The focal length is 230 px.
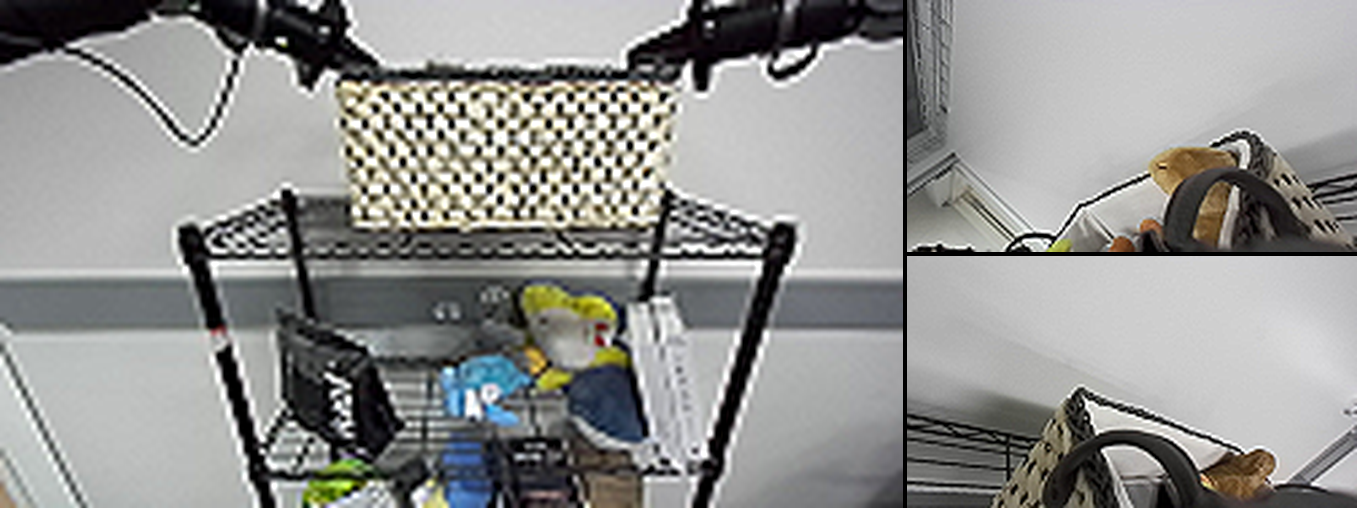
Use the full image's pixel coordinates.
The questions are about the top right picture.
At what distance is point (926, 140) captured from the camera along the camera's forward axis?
1167mm

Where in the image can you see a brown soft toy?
(1189, 164)
